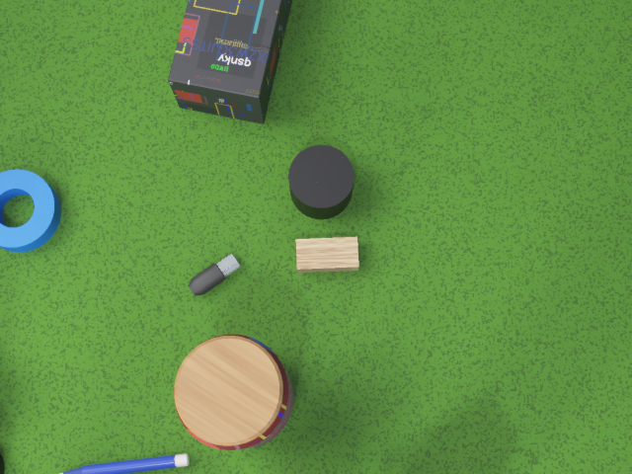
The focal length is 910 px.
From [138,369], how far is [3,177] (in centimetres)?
18.8

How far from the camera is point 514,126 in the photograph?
2.458 feet

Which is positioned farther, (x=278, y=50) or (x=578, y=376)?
(x=278, y=50)

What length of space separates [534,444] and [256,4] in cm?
40.3

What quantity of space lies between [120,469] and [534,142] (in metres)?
0.42

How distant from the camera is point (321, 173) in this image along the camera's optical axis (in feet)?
2.30

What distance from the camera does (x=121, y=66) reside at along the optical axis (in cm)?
76.2

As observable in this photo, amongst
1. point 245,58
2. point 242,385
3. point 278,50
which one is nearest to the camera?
point 242,385

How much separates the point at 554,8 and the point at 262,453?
1.453ft

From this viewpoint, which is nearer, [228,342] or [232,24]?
[228,342]

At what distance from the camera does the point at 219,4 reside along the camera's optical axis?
707 mm

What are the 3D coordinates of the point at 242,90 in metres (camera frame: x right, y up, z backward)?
(-0.056, 0.112, -0.691)

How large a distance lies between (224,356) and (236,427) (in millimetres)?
44

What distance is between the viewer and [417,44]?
2.510ft

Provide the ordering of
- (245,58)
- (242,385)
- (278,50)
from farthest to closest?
(278,50)
(245,58)
(242,385)

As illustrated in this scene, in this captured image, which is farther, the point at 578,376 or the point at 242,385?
the point at 578,376

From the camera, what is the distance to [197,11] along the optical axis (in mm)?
705

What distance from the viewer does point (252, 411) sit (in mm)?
558

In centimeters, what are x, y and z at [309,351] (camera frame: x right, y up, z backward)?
(-0.5, -8.9, -71.0)

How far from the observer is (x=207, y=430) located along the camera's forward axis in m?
0.56

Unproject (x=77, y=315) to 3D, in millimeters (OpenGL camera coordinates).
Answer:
(-189, -62, -717)

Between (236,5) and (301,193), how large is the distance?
0.510 feet

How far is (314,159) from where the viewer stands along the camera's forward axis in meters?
0.70
